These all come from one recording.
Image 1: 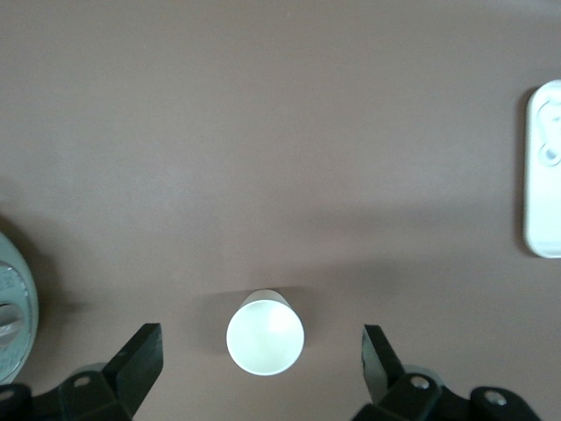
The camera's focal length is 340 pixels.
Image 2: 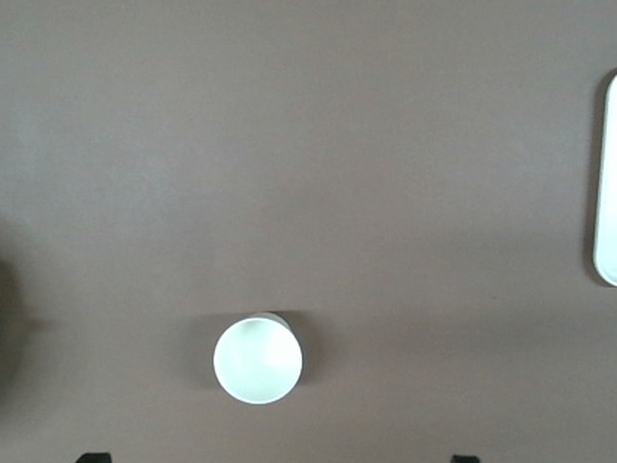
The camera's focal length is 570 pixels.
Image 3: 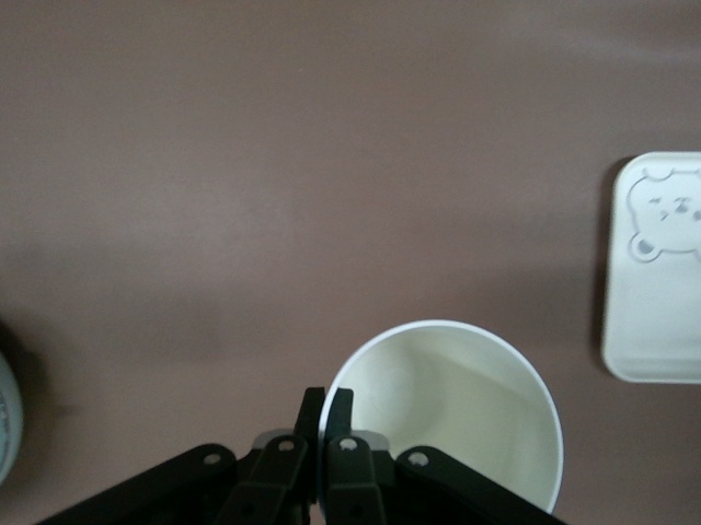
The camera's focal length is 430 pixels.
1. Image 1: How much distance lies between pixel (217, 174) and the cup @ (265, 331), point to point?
19.0 centimetres
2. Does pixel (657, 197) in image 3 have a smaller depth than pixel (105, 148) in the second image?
Yep
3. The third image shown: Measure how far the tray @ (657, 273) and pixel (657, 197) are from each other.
7.4 centimetres
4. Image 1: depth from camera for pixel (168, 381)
41.5 centimetres
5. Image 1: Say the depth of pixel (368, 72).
41.6 centimetres
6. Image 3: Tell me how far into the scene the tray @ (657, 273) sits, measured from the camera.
40.9 centimetres
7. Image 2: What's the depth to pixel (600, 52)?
56.7 centimetres
